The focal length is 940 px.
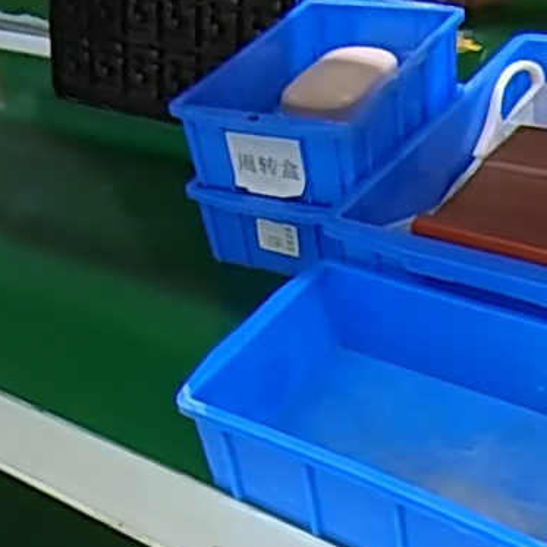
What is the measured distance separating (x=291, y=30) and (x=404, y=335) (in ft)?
0.992

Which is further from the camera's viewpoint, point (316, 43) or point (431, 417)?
point (316, 43)

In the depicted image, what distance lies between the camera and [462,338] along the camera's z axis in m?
0.519

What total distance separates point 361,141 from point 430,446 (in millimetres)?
197

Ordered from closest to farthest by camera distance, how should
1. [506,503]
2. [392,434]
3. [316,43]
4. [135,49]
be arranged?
[506,503], [392,434], [316,43], [135,49]

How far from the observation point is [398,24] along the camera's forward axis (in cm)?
71.7

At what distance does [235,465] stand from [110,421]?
357 millimetres

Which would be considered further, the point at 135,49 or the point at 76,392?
the point at 135,49

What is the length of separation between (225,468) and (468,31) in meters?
0.640

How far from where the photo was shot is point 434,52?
66.8 centimetres

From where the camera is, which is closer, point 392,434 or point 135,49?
point 392,434

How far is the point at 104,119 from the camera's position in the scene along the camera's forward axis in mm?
1961

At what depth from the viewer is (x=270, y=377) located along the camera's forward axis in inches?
20.41

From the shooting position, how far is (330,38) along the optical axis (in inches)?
29.77

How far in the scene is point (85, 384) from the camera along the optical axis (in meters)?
0.798

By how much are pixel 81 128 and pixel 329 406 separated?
162.0cm

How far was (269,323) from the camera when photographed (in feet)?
1.673

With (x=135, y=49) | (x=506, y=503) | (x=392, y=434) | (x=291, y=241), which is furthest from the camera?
(x=135, y=49)

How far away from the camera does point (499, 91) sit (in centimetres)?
68.7

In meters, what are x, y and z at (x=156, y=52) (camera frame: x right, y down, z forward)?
(-0.114, -0.214, 0.907)

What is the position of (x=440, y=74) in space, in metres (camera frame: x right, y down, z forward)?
(0.123, -0.147, 0.680)

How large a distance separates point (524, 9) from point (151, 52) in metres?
0.394

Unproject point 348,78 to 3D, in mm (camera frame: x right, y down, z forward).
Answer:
(56, -147, 701)
